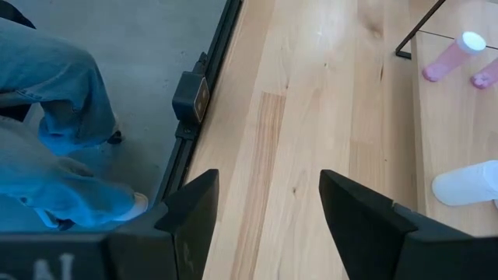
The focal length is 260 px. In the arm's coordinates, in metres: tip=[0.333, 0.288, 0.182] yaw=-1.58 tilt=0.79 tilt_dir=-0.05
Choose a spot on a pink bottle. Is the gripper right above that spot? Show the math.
Pink bottle: pixel (468, 46)
Where the gripper would land: (249, 229)
Gap right in the picture ≈ 0.232 m
Gap up in the picture ≈ 0.180 m
Picture right, in the arm's axes = (cos(yaw), sin(yaw)) = (cos(-1.58), sin(-1.58)) = (-0.009, -1.000)
Picture up, in the arm's axes = (-sin(yaw), cos(yaw)) = (1.000, -0.009)
Move = gap right · picture right + gap up · picture up = 0.232 · (-0.009, -1.000) + 0.180 · (1.000, -0.009) = (0.178, -0.234) m
New position = tip + move = (0.333, 0.288) + (0.178, -0.234) = (0.511, 0.054) m
Distance to move = √(0.178² + (-0.234)²) = 0.294 m
Lined up (within 0.02 m)? 0.294 ≥ 0.02, so no
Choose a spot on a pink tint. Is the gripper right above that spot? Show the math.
Pink tint: pixel (454, 57)
Where the gripper would land: (249, 229)
Gap right in the picture ≈ 0.232 m
Gap up in the picture ≈ 0.181 m
Picture right, in the arm's axes = (cos(yaw), sin(yaw)) = (cos(-1.58), sin(-1.58)) = (-0.009, -1.000)
Picture up, in the arm's axes = (-sin(yaw), cos(yaw)) = (1.000, -0.009)
Move = gap right · picture right + gap up · picture up = 0.232 · (-0.009, -1.000) + 0.181 · (1.000, -0.009) = (0.179, -0.234) m
New position = tip + move = (0.333, 0.288) + (0.179, -0.234) = (0.512, 0.054) m
Distance to move = √(0.179² + (-0.234)²) = 0.295 m
Lined up (within 0.02 m)? 0.295 ≥ 0.02, so no
